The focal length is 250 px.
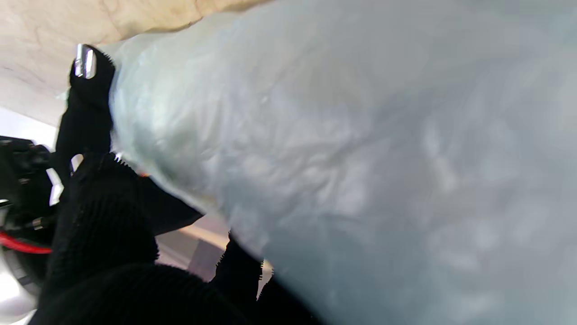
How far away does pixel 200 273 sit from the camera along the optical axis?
61.3 cm

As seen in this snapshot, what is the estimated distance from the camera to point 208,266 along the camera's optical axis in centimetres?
60.9

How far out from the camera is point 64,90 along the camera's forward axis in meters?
0.32

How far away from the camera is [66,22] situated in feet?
0.55

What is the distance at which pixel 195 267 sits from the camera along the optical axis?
2.067 ft

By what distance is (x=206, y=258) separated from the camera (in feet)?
2.04

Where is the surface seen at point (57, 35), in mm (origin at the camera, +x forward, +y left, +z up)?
(189, 176, 106)

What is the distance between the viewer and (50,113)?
0.53m

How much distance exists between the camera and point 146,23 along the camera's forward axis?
144mm

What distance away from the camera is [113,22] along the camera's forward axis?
0.15 metres
